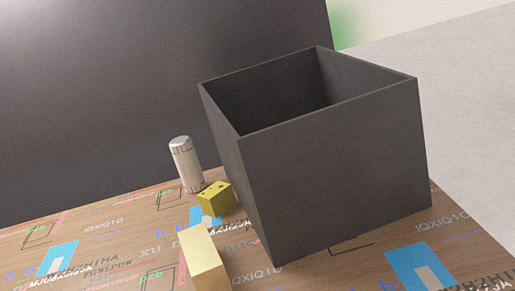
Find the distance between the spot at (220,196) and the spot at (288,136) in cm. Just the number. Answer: 32.3
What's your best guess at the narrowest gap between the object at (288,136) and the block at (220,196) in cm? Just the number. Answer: 0.7
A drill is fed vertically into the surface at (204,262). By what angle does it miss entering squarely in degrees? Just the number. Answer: 0
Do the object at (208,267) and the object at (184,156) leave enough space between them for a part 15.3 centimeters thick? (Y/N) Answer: Y
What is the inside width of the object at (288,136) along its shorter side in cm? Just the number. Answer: 28.6
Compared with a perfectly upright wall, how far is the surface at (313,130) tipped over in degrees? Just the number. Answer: 0
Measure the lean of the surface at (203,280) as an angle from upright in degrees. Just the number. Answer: 0
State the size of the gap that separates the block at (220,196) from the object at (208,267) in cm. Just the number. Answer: 10.2
